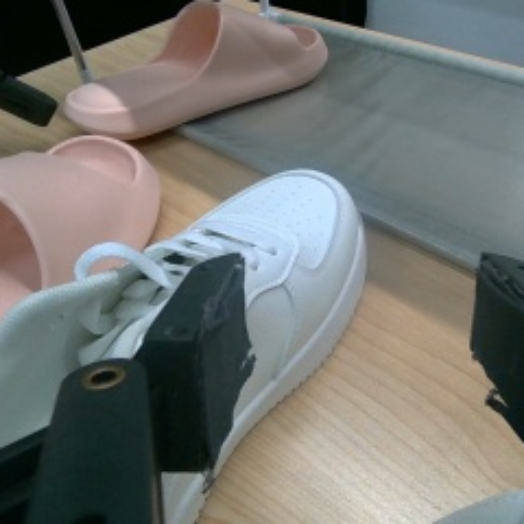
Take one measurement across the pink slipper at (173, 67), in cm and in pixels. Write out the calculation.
True span ≈ 23.2 cm
Endpoints: (66, 102), (301, 26)
Apparent span = sqrt((301 - 66)^2 + (102 - 26)^2) = 247 px
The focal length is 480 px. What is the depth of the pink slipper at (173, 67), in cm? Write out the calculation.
Distance = focal length * true span / apparent span = 480 * 23.2 / 247 = 45.1 cm
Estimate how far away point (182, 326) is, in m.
0.07
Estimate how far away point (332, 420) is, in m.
0.23
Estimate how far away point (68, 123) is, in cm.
45.0
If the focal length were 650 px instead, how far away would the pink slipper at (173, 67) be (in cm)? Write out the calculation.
Distance = focal length * true span / apparent span = 650 * 23.2 / 247 = 61.1 cm
